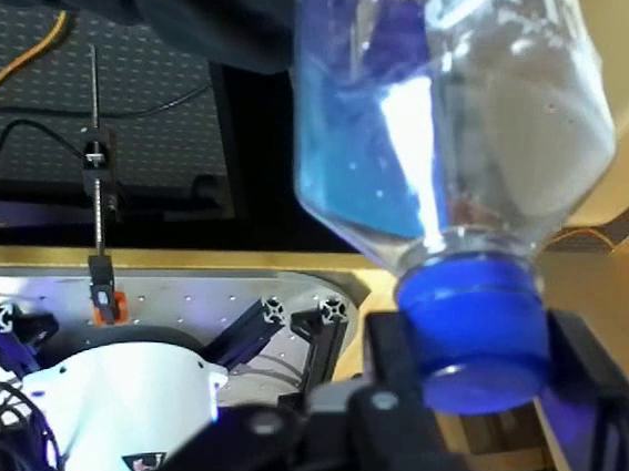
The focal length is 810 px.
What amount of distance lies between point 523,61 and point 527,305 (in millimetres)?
51

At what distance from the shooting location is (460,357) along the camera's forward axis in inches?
5.87

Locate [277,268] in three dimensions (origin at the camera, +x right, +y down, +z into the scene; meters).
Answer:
(-0.033, 0.030, 0.730)

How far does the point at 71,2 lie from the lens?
2.121ft

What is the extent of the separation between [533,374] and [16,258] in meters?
0.579

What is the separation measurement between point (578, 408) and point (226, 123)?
2.643ft

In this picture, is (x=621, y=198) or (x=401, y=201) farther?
(x=621, y=198)

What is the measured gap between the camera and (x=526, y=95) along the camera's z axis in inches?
6.62

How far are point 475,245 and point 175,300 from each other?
0.588 metres

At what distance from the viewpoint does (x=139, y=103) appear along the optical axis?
159.2 cm

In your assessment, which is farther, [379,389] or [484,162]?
[484,162]

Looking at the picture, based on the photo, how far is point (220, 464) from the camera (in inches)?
4.25

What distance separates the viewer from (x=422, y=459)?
0.102 m

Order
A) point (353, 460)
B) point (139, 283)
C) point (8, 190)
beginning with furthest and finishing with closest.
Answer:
point (8, 190) > point (139, 283) > point (353, 460)

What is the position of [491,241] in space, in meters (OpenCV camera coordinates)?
(0.036, 0.001, 0.164)

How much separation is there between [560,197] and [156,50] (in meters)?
1.402

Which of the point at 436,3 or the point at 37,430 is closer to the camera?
the point at 436,3

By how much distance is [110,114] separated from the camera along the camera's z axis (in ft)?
5.236

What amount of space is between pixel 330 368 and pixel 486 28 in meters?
0.717

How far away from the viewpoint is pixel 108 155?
0.698 m

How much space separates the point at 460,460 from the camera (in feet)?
0.334

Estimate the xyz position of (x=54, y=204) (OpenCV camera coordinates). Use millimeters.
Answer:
(-558, -65, 1773)

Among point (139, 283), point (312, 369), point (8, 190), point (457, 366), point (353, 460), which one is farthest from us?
point (8, 190)
